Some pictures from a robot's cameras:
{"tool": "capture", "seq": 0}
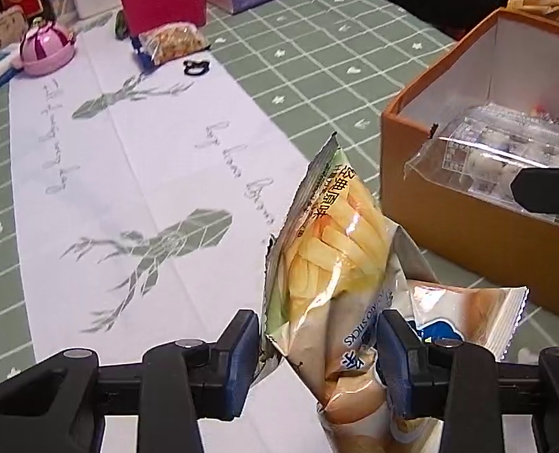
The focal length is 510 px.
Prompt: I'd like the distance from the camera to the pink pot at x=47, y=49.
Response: 669 mm

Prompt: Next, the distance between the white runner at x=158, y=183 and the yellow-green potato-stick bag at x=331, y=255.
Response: 366 mm

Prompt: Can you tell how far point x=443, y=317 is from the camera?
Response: 160 mm

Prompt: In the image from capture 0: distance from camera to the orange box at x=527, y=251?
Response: 311 mm

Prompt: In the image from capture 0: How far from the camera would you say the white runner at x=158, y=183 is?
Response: 486 mm

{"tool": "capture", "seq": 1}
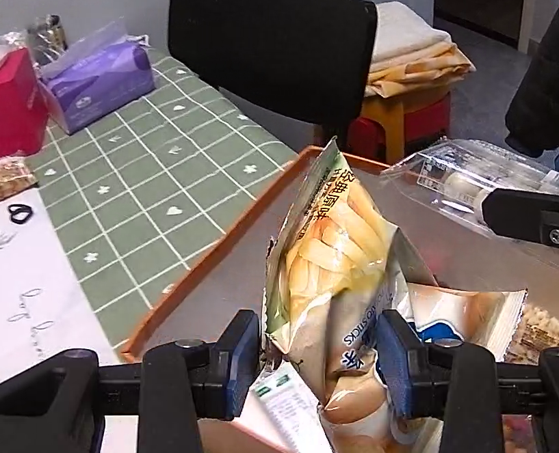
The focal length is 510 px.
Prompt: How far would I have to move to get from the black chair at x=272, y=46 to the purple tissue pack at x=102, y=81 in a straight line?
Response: 242 mm

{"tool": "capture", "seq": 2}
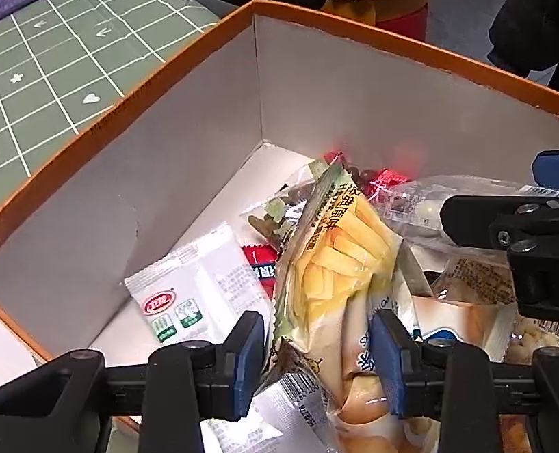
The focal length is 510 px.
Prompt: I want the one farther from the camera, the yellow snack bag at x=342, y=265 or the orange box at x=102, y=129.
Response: the orange box

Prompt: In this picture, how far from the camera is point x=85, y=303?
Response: 245 mm

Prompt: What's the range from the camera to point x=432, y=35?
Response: 1701 mm

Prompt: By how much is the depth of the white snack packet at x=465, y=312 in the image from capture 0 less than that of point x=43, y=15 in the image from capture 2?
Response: 347 mm

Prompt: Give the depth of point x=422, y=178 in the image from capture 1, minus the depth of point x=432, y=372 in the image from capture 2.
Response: 106 mm

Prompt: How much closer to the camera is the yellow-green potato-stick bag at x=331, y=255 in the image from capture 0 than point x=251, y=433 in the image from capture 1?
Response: 77 mm

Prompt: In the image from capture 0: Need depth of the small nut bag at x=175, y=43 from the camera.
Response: 633 mm

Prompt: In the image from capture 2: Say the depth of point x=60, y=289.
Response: 224 mm

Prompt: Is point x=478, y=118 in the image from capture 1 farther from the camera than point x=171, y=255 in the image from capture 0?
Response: yes

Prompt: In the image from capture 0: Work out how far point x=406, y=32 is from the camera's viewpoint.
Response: 615 mm

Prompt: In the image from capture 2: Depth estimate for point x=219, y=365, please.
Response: 109 mm

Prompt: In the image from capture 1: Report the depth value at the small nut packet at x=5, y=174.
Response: 567 mm

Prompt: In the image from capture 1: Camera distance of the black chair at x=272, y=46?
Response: 681 mm

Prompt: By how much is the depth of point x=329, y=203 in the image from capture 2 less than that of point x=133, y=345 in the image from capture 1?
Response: 108 mm

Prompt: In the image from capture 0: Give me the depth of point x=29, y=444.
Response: 64 mm

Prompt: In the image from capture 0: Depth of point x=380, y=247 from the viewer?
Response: 153 mm

